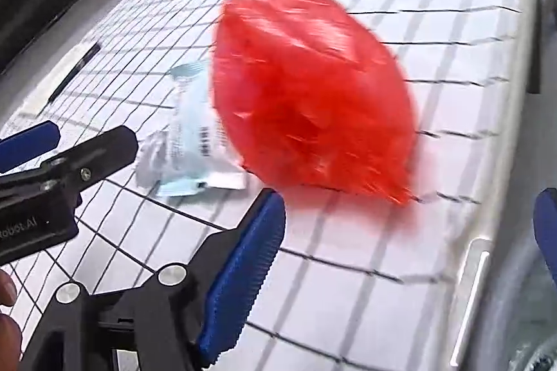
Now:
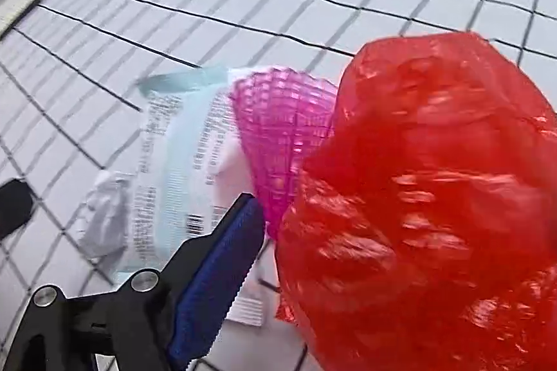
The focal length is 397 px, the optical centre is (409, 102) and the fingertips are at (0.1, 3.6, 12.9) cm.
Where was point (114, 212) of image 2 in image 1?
[158, 148]
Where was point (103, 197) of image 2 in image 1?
[150, 141]
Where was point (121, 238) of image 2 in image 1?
[163, 165]
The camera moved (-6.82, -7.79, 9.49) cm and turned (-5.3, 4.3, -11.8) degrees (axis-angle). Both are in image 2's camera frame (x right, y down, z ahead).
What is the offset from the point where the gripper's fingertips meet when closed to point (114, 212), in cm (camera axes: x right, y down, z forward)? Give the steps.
Same point in image 1: (158, 148)
Lens distortion: too large to triangulate
Depth by eye: about 13.8 cm
Right of the camera: about -13.4 cm
Down from the camera: about 5.0 cm
From the fingertips = (right, down, depth) - fingertips = (-13.4, 5.0, 13.8) - (0.1, 3.6, 12.9) = (-13.5, 1.4, 0.9) cm
Is that point where the fingertips would close? no
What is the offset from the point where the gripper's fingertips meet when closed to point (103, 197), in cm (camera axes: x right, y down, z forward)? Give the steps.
Same point in image 1: (150, 141)
Lens distortion: too large to triangulate
Depth by eye: about 13.6 cm
Right of the camera: about -13.9 cm
Down from the camera: about 4.3 cm
From the fingertips = (right, down, depth) - fingertips = (-13.9, 4.3, 13.6) - (0.1, 3.6, 12.9) = (-14.0, 0.7, 0.7) cm
Is that point where the fingertips would close? no
